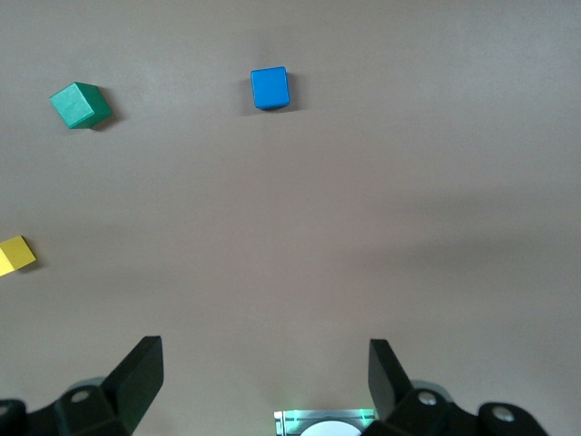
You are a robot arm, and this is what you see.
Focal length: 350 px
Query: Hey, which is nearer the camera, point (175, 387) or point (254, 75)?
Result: Point (254, 75).
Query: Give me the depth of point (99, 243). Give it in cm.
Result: 61.0 centimetres.
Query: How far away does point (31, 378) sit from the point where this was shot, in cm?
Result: 68.7 centimetres.
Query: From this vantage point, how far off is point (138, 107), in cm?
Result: 54.9 centimetres.
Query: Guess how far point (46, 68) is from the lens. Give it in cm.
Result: 53.8 centimetres.
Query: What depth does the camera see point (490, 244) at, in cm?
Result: 58.8 centimetres.
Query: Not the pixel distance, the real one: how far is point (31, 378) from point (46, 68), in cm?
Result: 58.3 centimetres.
